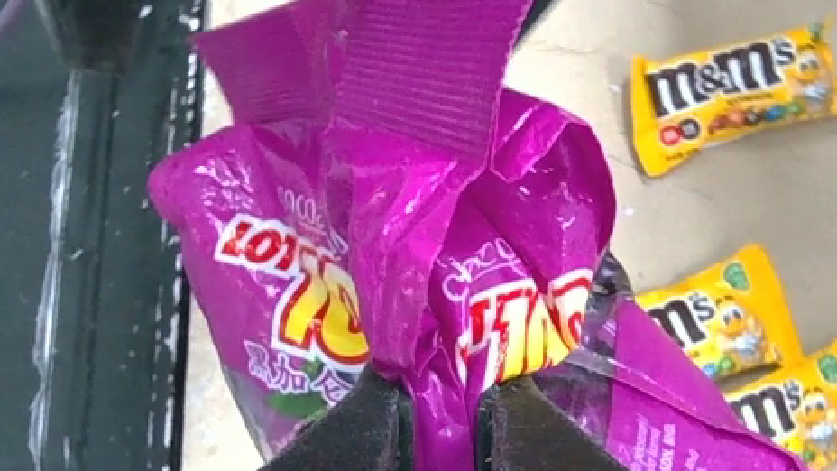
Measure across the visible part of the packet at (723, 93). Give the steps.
Actual size ≈ 11.5 cm
Edge pixels: (632, 120), (834, 61)
Size in pixels = √((834 − 632)² + (120 − 61)²) = 210 px
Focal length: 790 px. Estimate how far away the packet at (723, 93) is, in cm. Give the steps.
Depth = focal length × actual size ÷ size in pixels = 790 × 11.5 ÷ 210 = 43.3 cm
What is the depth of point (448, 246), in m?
0.11
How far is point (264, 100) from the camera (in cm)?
17.6
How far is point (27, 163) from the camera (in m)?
0.40
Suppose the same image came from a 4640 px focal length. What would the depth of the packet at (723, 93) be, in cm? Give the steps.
Depth = focal length × actual size ÷ size in pixels = 4640 × 11.5 ÷ 210 = 254.1 cm
